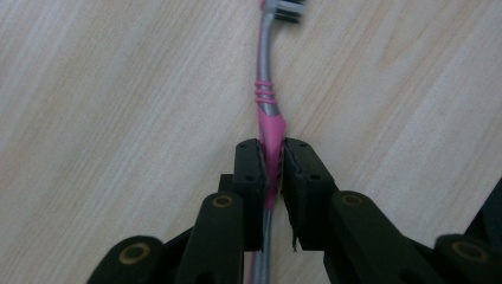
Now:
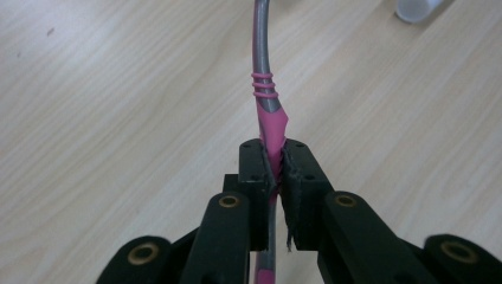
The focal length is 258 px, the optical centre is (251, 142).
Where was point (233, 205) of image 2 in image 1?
on the gripper
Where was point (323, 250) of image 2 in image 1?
on the gripper
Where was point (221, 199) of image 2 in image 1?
on the gripper
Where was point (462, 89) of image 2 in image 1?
out of view
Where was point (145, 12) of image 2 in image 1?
out of view
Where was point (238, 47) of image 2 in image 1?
out of view
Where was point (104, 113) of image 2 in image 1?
out of view
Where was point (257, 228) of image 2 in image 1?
on the gripper
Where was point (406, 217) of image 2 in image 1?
[390, 12]
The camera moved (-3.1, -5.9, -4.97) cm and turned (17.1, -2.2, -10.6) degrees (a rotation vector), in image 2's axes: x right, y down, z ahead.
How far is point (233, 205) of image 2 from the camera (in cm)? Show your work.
In image 1: it moves with the camera, so can't triangulate
Depth by eye ≈ 7.0 cm
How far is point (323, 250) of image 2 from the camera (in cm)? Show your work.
In image 1: it moves with the camera, so can't triangulate
Depth by eye ≈ 7.5 cm
